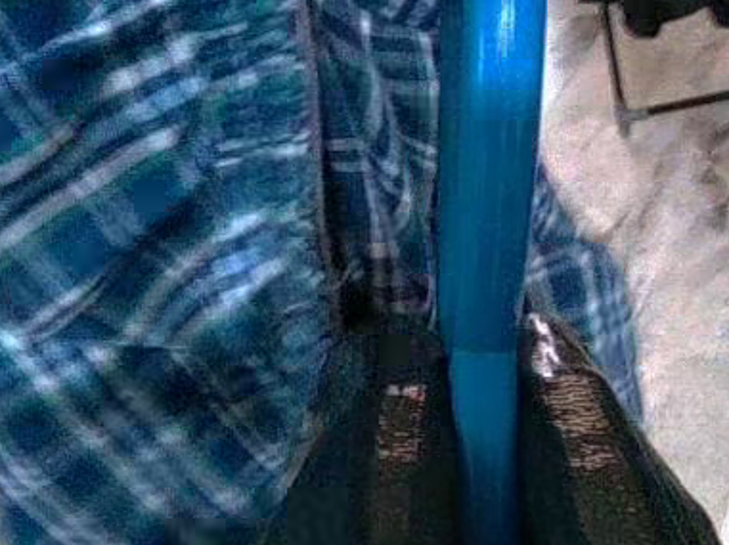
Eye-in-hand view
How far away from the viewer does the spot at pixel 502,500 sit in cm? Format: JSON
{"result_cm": 6.6}
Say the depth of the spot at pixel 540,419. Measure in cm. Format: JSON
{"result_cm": 6.9}
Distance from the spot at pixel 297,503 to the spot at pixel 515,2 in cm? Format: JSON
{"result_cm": 4.9}
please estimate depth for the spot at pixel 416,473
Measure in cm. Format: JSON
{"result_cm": 6.4}
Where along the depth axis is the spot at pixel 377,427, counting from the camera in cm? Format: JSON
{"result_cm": 6.8}
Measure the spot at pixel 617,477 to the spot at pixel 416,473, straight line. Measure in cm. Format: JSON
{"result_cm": 1.7}
